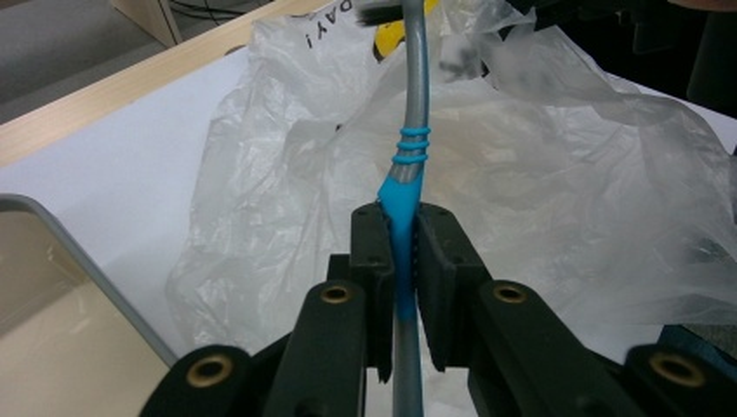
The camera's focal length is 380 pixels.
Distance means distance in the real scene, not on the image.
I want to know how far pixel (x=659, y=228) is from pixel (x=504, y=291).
approx 33.2 cm
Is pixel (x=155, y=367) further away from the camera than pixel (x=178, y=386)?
yes
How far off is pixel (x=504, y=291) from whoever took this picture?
Around 6.9 cm.
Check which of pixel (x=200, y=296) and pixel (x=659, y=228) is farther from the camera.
I think pixel (x=659, y=228).
